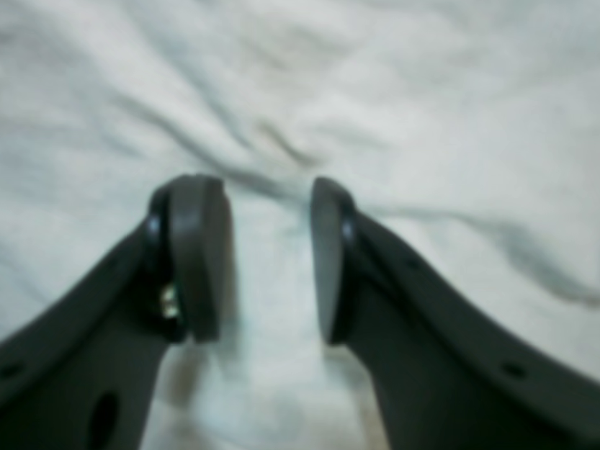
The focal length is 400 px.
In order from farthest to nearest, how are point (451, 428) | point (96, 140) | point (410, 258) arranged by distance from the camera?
point (96, 140) > point (410, 258) > point (451, 428)

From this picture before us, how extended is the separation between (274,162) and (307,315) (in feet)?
0.165

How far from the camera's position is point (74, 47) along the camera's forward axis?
116 mm

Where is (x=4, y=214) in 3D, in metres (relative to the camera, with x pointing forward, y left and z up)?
(0.119, 0.095, 0.004)

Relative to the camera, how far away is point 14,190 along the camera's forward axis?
0.394 feet

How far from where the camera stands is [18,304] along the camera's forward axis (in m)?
0.122

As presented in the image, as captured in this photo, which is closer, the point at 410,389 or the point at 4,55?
the point at 410,389

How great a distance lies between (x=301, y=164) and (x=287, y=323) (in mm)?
51

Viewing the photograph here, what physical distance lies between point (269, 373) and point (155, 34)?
11.3 centimetres

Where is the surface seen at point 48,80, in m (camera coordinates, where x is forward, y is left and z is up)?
(0.118, 0.079, 0.045)

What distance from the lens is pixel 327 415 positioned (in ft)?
0.433

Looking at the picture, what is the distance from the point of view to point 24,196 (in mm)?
121

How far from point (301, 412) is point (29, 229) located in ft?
0.354

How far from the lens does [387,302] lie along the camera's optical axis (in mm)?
81

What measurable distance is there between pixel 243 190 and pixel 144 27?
5.7cm

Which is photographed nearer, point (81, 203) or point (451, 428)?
point (451, 428)

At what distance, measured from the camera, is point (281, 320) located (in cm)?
12.8

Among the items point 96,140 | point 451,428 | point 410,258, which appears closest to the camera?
point 451,428

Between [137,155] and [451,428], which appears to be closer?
[451,428]

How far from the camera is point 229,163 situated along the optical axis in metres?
0.124

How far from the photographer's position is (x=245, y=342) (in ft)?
0.421

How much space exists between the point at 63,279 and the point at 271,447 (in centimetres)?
9.0

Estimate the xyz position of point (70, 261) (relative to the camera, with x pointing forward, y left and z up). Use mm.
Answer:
(123, 75, -12)
